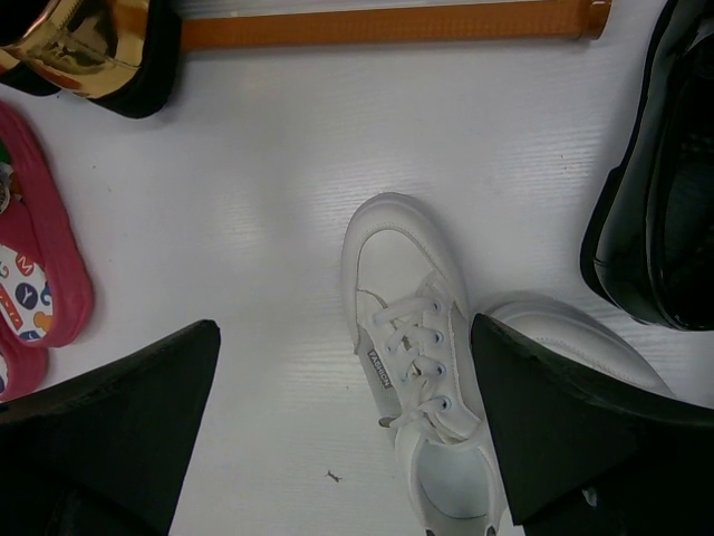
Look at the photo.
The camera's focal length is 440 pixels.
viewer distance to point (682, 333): 288 mm
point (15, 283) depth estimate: 392 mm
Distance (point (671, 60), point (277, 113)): 259 mm
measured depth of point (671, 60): 237 mm
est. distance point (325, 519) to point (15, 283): 348 mm
